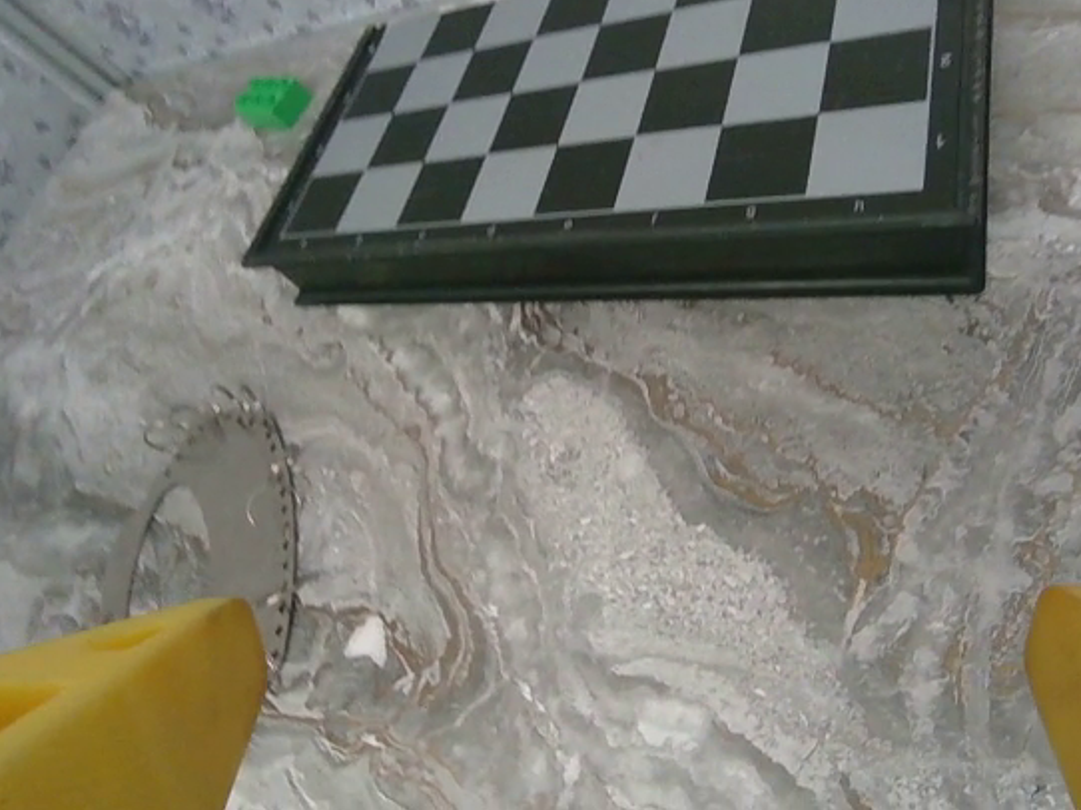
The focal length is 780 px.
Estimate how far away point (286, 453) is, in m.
0.383
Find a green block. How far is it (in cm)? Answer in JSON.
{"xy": [272, 104], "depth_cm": 53.6}
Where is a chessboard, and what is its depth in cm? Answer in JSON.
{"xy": [750, 116], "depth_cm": 31.5}
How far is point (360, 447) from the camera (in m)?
0.365
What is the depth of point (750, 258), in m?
0.300
